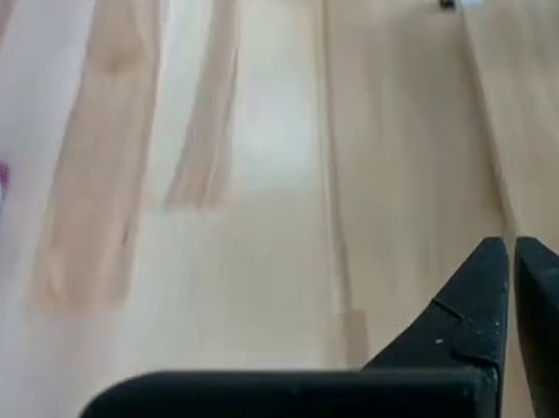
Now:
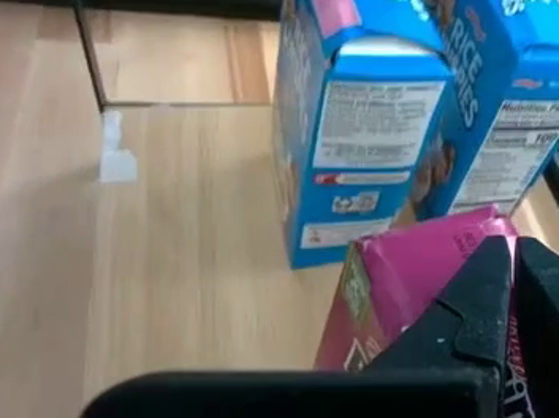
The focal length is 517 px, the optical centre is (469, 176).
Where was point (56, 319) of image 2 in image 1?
[430, 105]
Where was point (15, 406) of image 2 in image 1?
[422, 154]
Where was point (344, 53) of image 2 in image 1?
out of view
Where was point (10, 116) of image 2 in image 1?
out of view
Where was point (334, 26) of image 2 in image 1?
out of view
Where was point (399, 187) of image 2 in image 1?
out of view
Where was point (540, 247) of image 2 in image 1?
on the gripper
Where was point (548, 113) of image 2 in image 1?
out of view
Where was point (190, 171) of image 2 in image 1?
out of view
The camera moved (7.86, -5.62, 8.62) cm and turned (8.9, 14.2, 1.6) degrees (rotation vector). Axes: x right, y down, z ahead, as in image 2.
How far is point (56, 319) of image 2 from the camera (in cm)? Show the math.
Same point in image 1: (430, 105)
Lens distortion: too large to triangulate
Estimated depth ≈ 22.5 cm
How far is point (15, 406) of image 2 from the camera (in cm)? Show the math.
Same point in image 1: (422, 154)
Lens distortion: too large to triangulate
Estimated depth ≈ 20.2 cm
